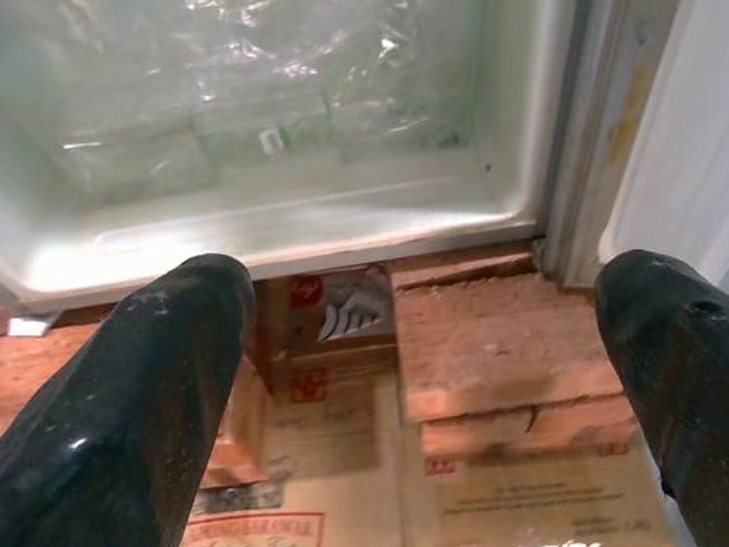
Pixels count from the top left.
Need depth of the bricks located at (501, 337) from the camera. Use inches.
17

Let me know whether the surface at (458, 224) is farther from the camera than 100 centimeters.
No

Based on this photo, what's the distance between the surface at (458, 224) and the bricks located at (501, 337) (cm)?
9

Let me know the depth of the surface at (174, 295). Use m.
0.08

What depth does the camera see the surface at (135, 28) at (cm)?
39

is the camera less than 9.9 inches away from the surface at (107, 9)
No

